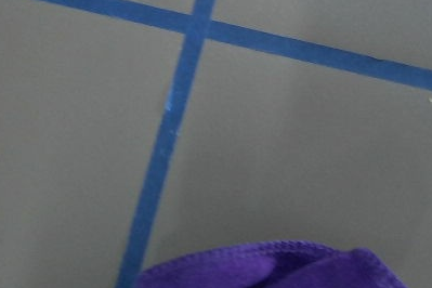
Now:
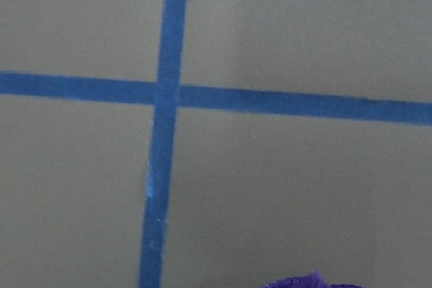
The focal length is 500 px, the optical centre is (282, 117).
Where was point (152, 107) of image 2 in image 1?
[183, 35]
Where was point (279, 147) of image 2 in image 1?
[288, 88]
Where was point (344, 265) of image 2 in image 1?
[327, 201]
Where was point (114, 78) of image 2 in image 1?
[155, 5]
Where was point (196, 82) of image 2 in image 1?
[225, 20]
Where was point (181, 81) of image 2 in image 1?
[212, 17]
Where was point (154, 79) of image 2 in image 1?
[189, 12]
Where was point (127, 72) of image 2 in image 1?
[167, 1]
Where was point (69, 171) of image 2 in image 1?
[103, 77]
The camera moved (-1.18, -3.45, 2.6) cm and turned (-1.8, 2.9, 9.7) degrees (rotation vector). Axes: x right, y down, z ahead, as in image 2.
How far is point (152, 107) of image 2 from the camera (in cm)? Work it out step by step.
Match in image 1: (183, 35)
Lens distortion: small
With the camera's turn undone = (183, 35) rotated by (1.8, -2.9, -9.7) degrees = (142, 38)
Disparity in y = 38 − 107 = -69 px
Pixels from centre = 38 − 117 = -79 px
Depth = (focal length × move down − pixels from centre × move ahead) / disparity = (500 × (-3.45) − (-79) × 2.6) / (-69) = (-1725 − (-205.4)) / (-69) = -1519.6 / (-69) = 22.0 cm
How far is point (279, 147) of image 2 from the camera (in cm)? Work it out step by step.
Match in image 1: (288, 88)
Lens distortion: small
With the camera's turn undone = (288, 88) rotated by (1.8, -2.9, -9.7) degrees = (256, 74)
Disparity in y = 74 − 147 = -73 px
Pixels from centre = 74 − 117 = -43 px
Depth = (focal length × move down − pixels from centre × move ahead) / disparity = (500 × (-3.45) − (-43) × 2.6) / (-73) = (-1725 − (-111.8)) / (-73) = -1613.2 / (-73) = 22.1 cm
